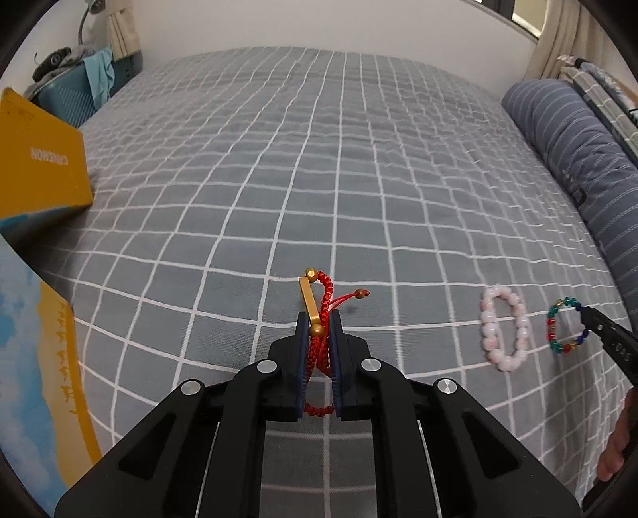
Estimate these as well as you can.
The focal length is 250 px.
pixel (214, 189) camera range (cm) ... 24.4
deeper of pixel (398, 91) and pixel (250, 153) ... pixel (398, 91)
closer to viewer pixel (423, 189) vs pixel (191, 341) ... pixel (191, 341)
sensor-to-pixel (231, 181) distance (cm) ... 25.2
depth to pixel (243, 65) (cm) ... 54.4
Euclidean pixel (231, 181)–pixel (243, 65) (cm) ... 60.1
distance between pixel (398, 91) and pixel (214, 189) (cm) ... 56.2
